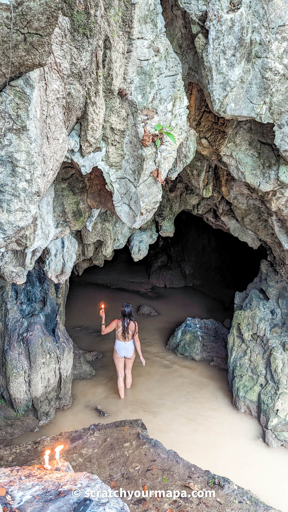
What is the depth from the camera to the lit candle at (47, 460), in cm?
214.1
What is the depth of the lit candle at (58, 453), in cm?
235.4
